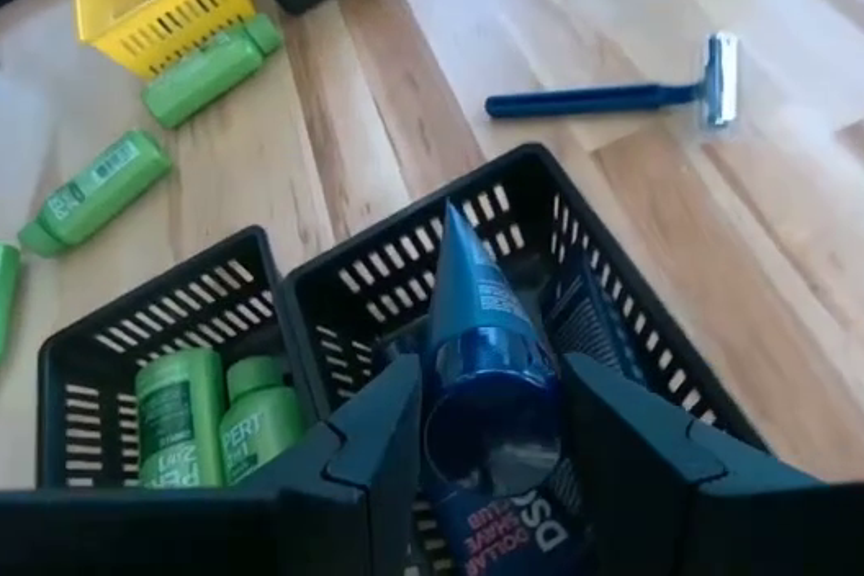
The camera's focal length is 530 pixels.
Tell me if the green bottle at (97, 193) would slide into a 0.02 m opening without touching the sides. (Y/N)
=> N.
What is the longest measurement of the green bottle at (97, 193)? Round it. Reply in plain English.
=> Probably 0.10 m.
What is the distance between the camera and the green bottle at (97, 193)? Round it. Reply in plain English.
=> 0.32 m.
